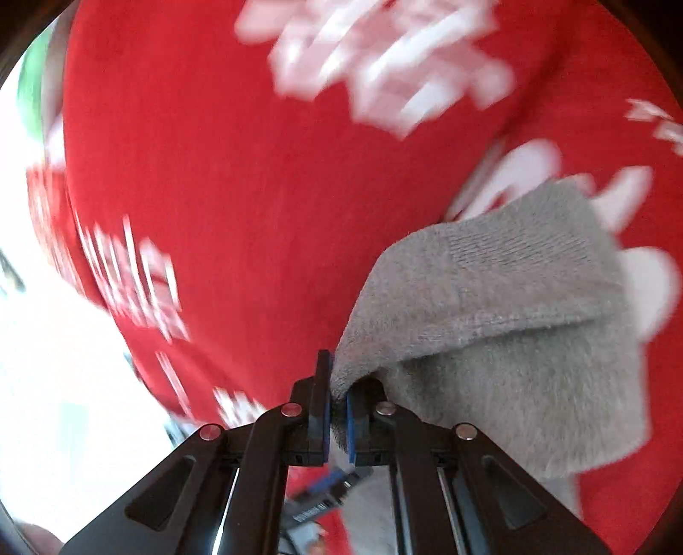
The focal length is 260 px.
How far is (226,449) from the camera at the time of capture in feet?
0.199

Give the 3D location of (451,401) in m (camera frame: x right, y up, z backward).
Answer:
(0.060, -0.057, -0.118)

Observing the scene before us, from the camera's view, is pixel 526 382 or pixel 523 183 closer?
pixel 526 382

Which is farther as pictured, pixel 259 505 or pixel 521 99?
pixel 521 99

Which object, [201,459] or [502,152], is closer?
[201,459]

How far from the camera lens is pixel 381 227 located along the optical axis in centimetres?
24.9

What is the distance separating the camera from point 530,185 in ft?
0.574

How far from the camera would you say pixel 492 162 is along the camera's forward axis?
21.1 centimetres

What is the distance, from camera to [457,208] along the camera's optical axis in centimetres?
25.1

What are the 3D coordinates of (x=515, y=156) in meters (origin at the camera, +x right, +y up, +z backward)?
(0.175, 0.131, -0.189)

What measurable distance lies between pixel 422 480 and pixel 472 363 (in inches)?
3.12

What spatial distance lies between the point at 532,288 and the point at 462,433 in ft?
0.223

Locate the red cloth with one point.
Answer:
[235,192]

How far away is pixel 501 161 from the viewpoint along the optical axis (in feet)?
0.672

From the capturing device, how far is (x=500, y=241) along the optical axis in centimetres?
10.6

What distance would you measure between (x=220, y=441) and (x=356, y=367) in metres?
0.051

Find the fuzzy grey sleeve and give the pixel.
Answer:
(491, 320)

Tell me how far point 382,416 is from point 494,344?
0.221ft

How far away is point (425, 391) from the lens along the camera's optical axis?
0.130 metres
